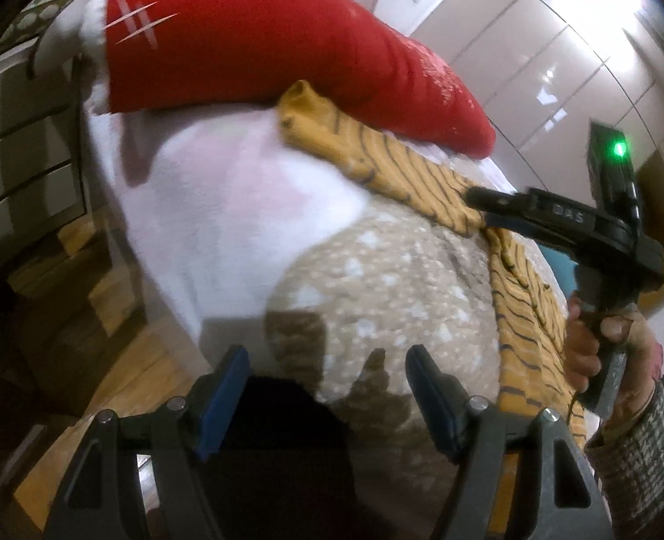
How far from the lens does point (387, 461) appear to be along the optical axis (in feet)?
0.539

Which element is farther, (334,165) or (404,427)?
(334,165)

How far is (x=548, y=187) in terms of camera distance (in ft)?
5.446

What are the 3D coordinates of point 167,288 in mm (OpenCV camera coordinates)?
(-159, 17, 227)

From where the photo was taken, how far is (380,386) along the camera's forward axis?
0.502 ft

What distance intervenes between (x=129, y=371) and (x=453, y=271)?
62.1 centimetres

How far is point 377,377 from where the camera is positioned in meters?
0.153

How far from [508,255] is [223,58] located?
15.65 inches

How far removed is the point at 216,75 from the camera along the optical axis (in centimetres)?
13.3

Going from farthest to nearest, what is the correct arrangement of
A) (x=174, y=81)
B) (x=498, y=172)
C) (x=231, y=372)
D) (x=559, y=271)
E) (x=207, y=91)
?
(x=498, y=172), (x=559, y=271), (x=207, y=91), (x=174, y=81), (x=231, y=372)

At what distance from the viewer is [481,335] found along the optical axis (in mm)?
193

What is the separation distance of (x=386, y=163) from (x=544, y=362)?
0.344 m

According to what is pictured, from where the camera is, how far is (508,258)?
0.330m

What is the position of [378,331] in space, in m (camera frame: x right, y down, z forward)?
(0.028, 0.036, 0.156)

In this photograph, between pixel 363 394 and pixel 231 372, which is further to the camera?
pixel 363 394

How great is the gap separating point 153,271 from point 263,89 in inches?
7.67

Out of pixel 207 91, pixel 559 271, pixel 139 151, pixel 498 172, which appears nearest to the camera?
pixel 207 91

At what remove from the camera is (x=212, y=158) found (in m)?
0.160

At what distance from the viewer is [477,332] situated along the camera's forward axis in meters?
0.192

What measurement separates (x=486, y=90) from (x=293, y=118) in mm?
2305

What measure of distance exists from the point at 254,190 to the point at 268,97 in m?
0.097

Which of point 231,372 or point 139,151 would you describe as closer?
point 231,372

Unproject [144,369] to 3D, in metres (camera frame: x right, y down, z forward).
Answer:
(-0.405, 0.213, 0.456)
